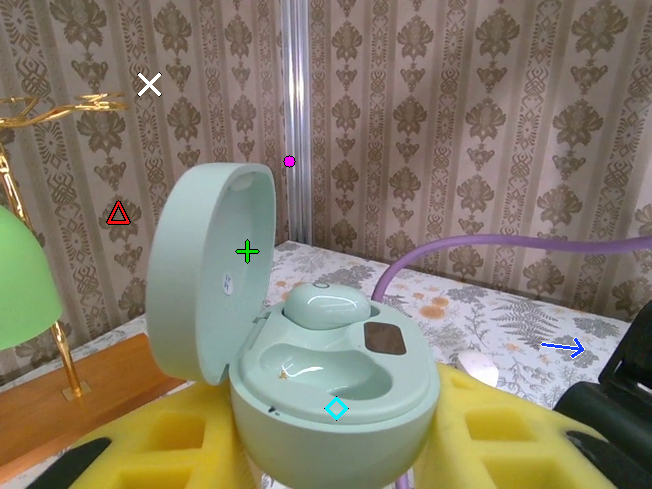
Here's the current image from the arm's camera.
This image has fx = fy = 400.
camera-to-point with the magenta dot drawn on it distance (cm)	91
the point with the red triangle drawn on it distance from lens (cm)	60
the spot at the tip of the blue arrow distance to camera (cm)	56
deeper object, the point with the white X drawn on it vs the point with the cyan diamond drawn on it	point with the white X drawn on it
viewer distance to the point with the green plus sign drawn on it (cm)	11
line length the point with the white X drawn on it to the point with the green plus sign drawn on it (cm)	60
